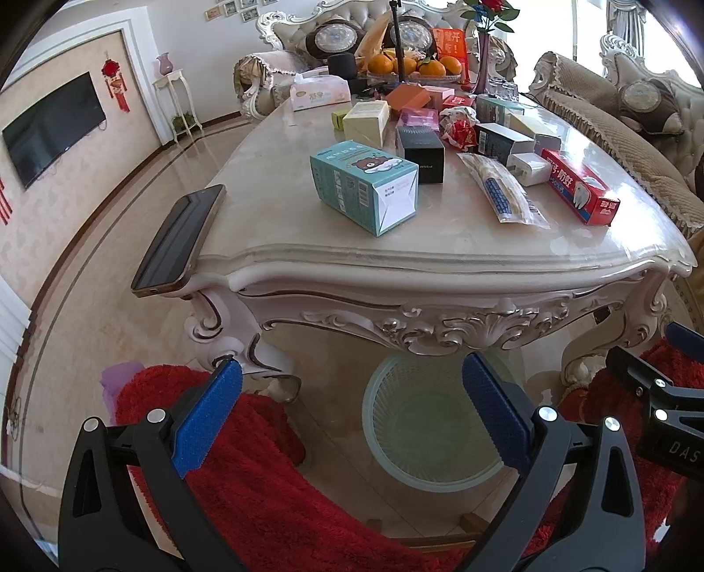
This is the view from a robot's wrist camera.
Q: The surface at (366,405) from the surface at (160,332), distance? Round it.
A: ~87 cm.
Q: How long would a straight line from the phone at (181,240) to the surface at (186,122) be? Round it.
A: ~356 cm.
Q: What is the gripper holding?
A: The gripper isn't holding anything.
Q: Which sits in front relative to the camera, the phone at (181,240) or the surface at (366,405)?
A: The phone at (181,240).
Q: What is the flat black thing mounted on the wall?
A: A television.
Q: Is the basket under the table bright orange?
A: No, it's pale green.
